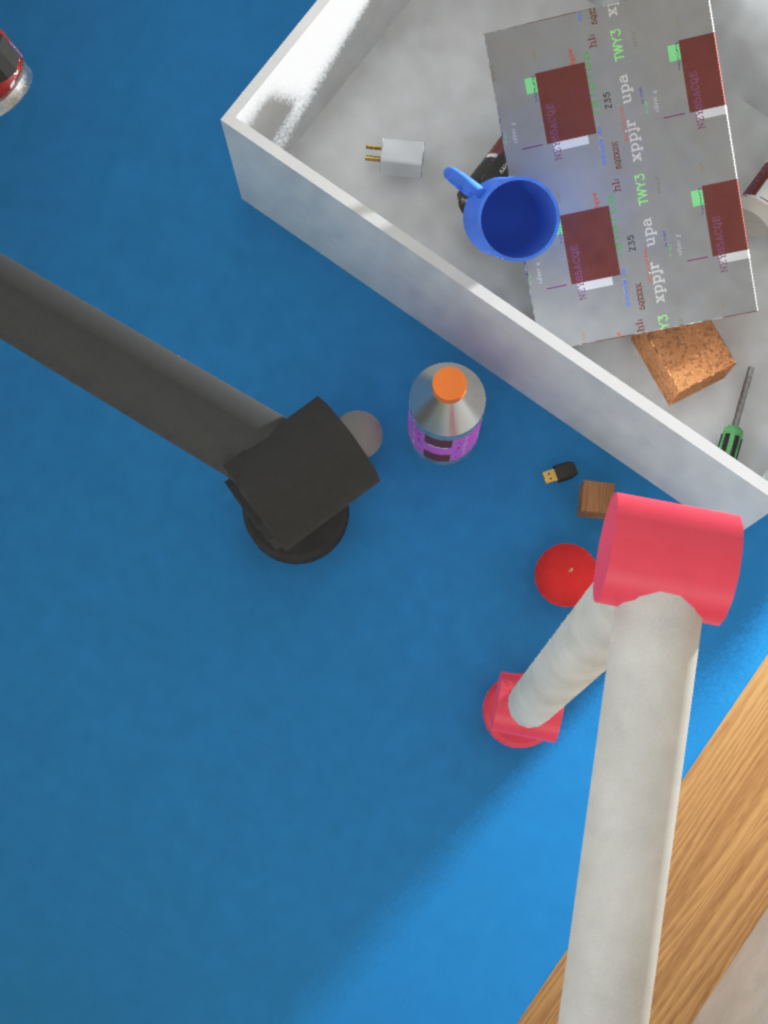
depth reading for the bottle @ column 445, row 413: 3.9 ft
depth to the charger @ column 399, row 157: 4.4 ft
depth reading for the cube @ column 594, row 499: 4.2 ft
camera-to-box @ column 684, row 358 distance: 4.2 ft
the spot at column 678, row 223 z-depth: 4.0 ft
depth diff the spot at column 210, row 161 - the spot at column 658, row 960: -1.5 ft
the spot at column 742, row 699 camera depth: 6.2 ft
